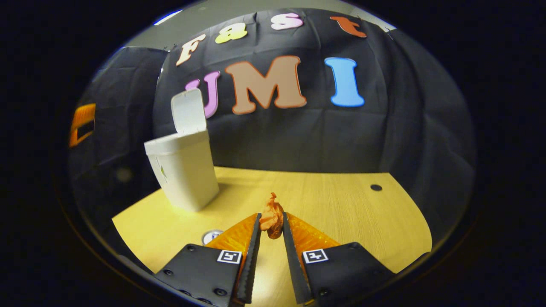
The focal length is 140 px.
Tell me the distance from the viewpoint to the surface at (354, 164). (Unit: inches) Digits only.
25.6
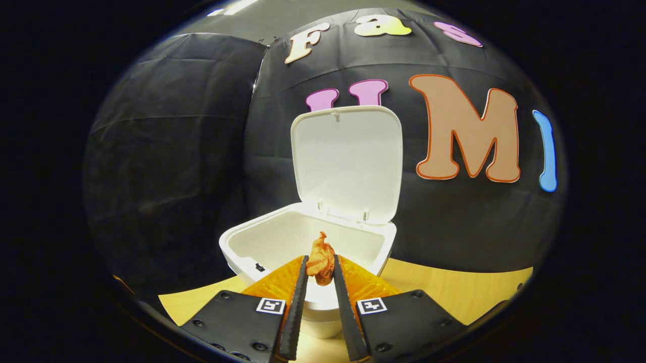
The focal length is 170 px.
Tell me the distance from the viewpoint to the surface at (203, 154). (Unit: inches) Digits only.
24.6
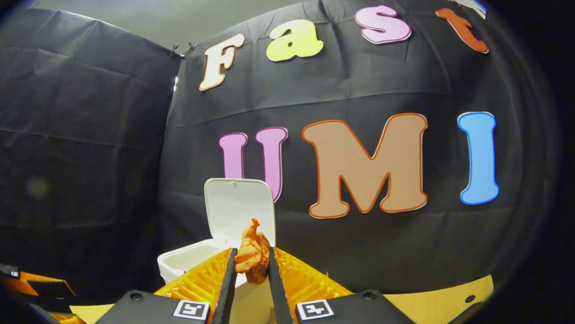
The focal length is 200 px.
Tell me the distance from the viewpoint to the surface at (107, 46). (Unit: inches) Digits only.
23.5
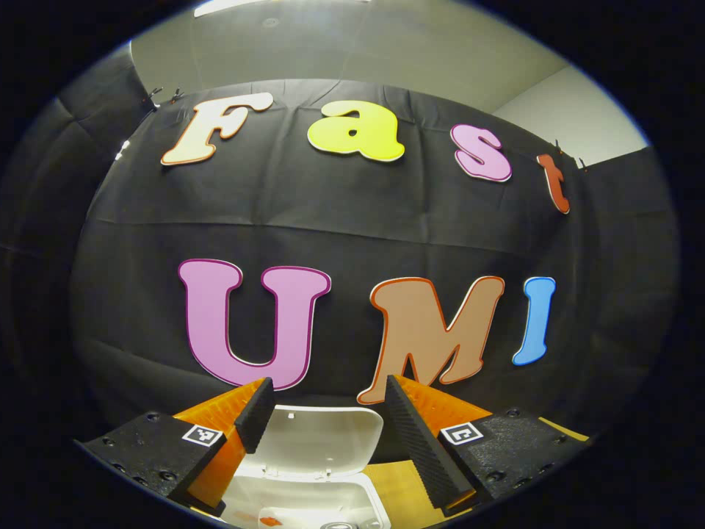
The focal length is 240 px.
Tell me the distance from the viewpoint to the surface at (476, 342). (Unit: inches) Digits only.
16.9
